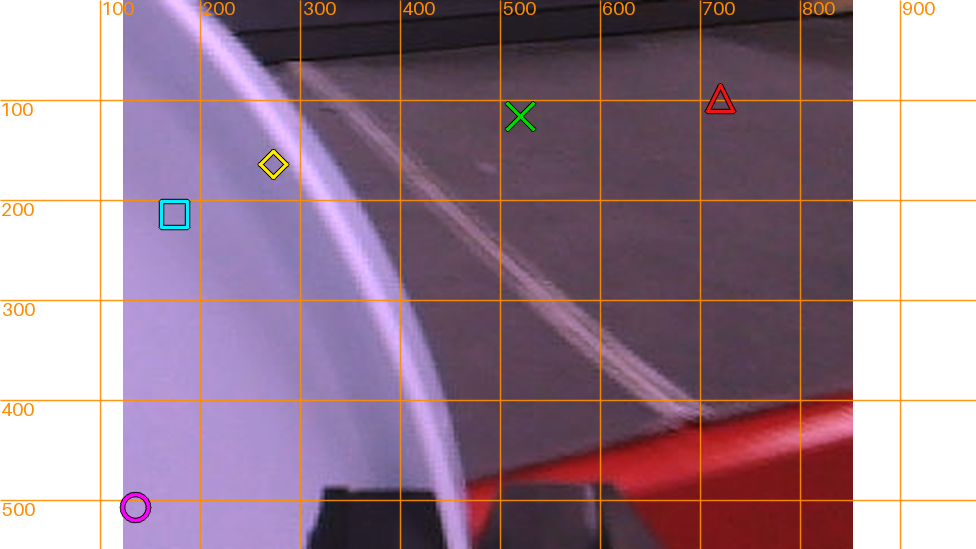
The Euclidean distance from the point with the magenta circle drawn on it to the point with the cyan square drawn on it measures 4 cm.
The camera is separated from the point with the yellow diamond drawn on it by 12 cm.
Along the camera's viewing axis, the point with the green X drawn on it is 123 cm out.
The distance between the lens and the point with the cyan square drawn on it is 13 cm.
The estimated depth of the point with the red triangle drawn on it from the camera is 131 cm.
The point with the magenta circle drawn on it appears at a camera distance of 14 cm.
